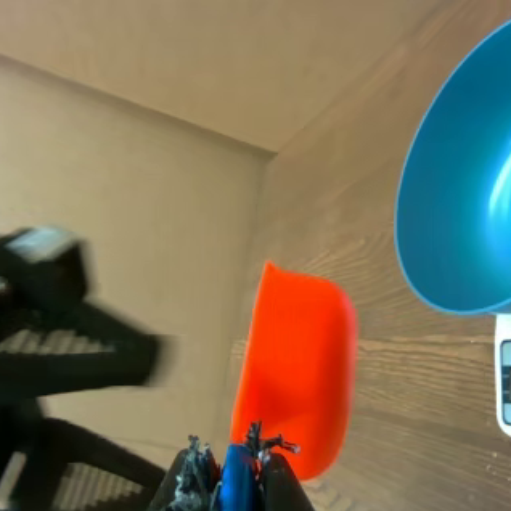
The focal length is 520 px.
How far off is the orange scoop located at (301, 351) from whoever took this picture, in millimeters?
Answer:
Approximately 135 millimeters.
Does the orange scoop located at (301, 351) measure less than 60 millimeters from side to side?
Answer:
yes
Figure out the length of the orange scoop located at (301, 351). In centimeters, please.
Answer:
Around 5 centimeters long.
